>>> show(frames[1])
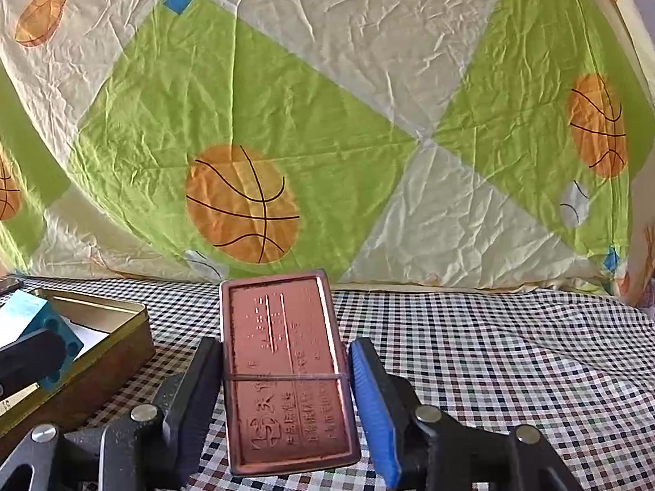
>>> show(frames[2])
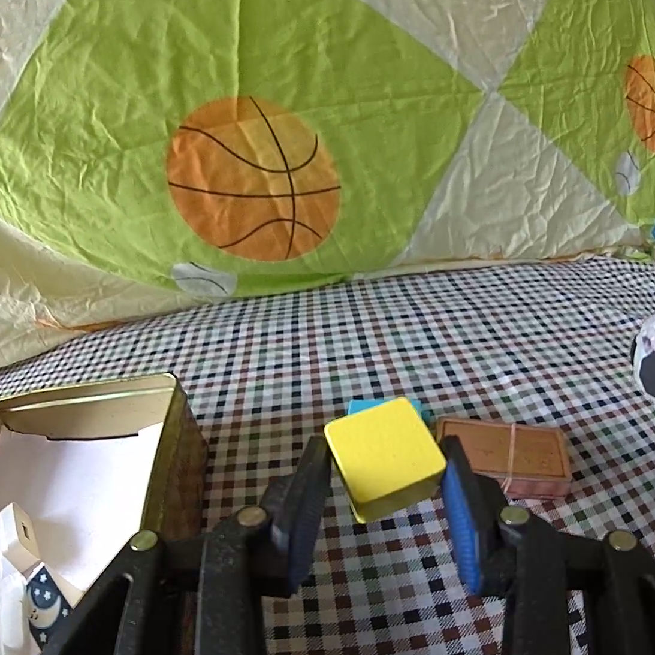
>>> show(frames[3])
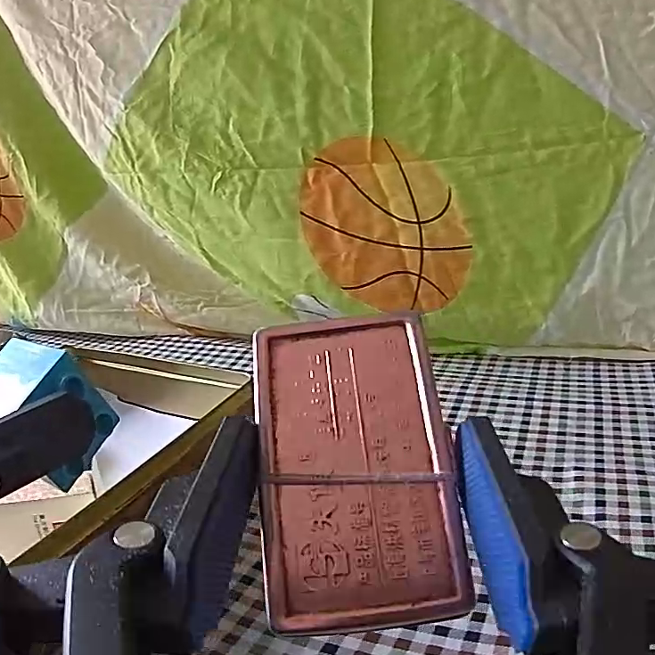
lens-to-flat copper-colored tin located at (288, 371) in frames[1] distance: 0.110 m.
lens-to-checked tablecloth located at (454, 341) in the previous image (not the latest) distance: 0.294 m.
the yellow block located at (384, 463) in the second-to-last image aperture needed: 0.029 m.
